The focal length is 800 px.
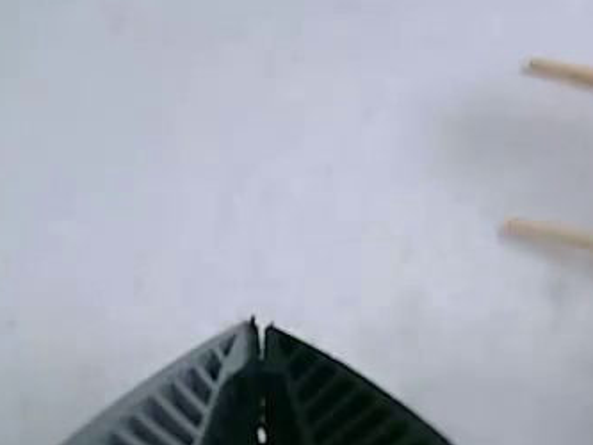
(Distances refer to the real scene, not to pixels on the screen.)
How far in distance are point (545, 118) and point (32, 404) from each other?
197mm

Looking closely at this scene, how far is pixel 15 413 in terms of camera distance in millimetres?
251

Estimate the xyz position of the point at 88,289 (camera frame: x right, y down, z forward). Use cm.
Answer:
(-7.1, 2.3, 27.5)

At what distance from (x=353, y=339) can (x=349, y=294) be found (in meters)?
0.016

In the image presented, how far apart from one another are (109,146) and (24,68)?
7.3cm

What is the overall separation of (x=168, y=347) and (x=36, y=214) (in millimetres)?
85

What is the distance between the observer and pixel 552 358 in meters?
0.230

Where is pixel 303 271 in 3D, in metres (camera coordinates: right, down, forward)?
(0.002, 0.016, 0.264)

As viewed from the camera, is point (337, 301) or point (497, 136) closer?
point (337, 301)

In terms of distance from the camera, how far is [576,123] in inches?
11.08

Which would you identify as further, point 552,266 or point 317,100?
point 317,100

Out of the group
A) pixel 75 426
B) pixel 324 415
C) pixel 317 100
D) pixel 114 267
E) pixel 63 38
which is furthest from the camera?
pixel 63 38

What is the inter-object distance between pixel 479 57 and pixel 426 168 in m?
0.060

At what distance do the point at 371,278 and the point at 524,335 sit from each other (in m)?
0.050

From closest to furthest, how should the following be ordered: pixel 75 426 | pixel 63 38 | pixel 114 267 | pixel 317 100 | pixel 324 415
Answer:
pixel 324 415 → pixel 75 426 → pixel 114 267 → pixel 317 100 → pixel 63 38

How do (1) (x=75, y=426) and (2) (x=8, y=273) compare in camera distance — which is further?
(2) (x=8, y=273)

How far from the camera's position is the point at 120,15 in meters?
0.370

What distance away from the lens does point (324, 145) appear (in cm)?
29.7

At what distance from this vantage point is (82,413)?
0.246 metres

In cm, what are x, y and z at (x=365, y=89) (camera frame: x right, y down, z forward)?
(2.7, -5.2, 31.1)

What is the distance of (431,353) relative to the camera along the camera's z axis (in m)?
0.238

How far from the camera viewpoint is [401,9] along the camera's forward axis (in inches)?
13.25

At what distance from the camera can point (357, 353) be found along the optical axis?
0.242 m
